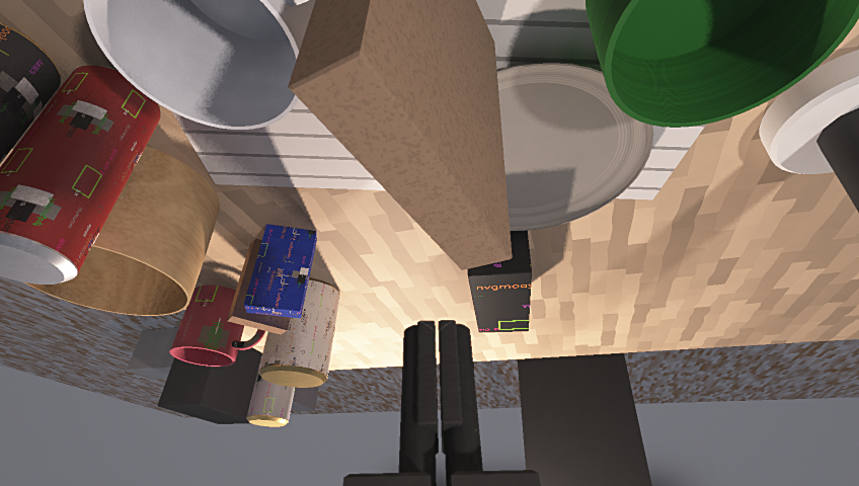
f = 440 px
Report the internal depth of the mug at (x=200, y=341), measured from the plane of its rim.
About 2.9 inches

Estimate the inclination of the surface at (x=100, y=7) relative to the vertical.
About 0°

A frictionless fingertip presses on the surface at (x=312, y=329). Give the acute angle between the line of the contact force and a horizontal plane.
About 0°

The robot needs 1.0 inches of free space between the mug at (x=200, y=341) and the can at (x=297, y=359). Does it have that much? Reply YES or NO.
NO

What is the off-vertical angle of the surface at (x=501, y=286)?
About 90°

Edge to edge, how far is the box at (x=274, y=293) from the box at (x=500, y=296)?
About 5.8 inches

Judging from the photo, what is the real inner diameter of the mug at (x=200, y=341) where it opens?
About 2.6 inches

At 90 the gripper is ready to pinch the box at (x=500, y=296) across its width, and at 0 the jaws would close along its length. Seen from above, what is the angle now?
About 82°

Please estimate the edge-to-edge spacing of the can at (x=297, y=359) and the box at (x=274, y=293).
About 3.2 inches

